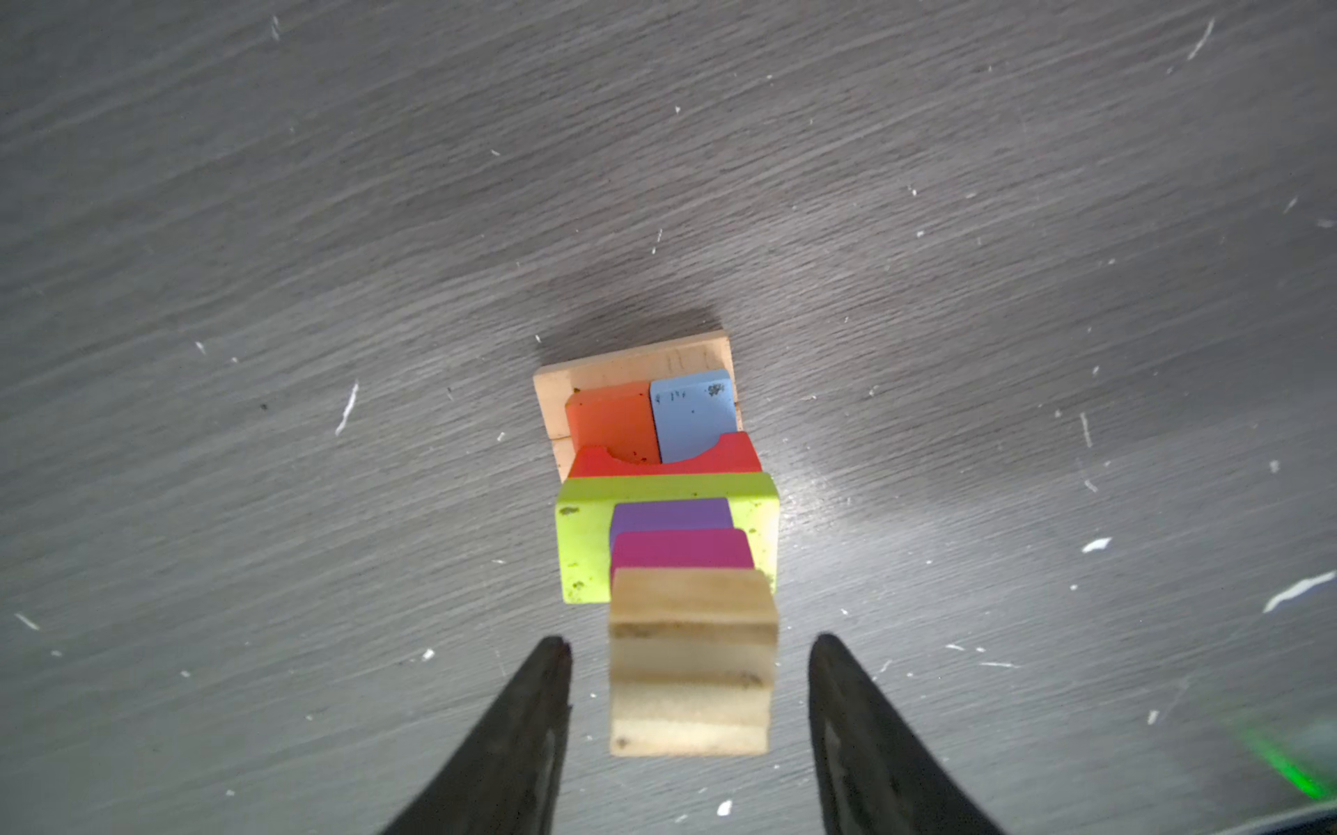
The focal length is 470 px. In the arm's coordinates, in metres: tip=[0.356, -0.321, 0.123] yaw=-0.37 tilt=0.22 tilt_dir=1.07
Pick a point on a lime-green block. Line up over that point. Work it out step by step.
Lime-green block: at (587, 499)
Going straight down, the gripper lands at: (678, 670)
Error right in the image ≈ -0.023 m
Error up in the image ≈ 0.018 m
Image right, in the arm's axes = (cos(yaw), sin(yaw)) = (cos(-0.37), sin(-0.37)) = (0.932, -0.362)
Image up, in the arm's axes = (-sin(yaw), cos(yaw)) = (0.362, 0.932)
Move = error right × image right + error up × image up = -0.023 × (0.932, -0.362) + 0.018 × (0.362, 0.932) = (-0.015, 0.025) m
New position = tip + move = (0.356, -0.321) + (-0.015, 0.025) = (0.341, -0.296) m
Length of the move = √((-0.015)² + 0.025²) = 0.029 m
Lined up already (within 0.02 m)? 0.029 ≥ 0.02, so no
